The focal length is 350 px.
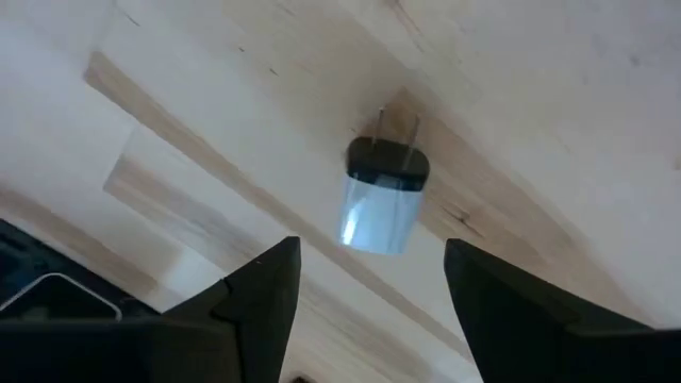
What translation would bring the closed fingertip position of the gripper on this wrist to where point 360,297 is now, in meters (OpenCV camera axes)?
(-0.001, 0.034, 0.065)

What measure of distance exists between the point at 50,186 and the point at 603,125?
0.239 meters

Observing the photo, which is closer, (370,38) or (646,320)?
(370,38)

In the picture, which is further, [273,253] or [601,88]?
[601,88]

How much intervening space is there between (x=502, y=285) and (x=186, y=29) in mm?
132

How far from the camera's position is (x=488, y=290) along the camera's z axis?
79 millimetres

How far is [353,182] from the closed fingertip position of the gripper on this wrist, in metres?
0.024

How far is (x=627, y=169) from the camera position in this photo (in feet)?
0.429

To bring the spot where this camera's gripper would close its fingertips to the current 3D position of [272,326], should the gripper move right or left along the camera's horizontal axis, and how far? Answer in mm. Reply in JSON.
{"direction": "left", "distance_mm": 26}

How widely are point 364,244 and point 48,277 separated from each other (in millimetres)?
164

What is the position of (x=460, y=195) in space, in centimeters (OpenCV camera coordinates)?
(5.0, 0.1, 14.3)

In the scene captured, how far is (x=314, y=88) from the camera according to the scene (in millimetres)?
130

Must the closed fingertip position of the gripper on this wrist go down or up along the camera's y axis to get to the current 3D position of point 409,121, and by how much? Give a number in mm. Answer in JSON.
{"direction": "up", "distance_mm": 46}

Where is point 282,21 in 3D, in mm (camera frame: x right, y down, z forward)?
(-20, -60, 121)

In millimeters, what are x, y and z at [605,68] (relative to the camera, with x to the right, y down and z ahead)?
(90, -42, 116)

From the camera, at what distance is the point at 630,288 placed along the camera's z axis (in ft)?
0.507

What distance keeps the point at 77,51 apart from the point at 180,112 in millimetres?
44

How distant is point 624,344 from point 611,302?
0.480 feet

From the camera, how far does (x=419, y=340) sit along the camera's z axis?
184 mm

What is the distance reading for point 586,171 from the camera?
0.133 metres

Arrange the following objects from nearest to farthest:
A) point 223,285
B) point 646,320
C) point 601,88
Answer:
point 223,285
point 601,88
point 646,320

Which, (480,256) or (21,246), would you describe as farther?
(21,246)

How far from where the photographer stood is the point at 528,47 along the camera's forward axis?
0.381 feet

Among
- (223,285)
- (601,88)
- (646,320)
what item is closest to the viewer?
(223,285)

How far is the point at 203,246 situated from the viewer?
17.0 cm

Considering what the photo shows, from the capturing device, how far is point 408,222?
0.124 meters

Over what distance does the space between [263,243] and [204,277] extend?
42mm
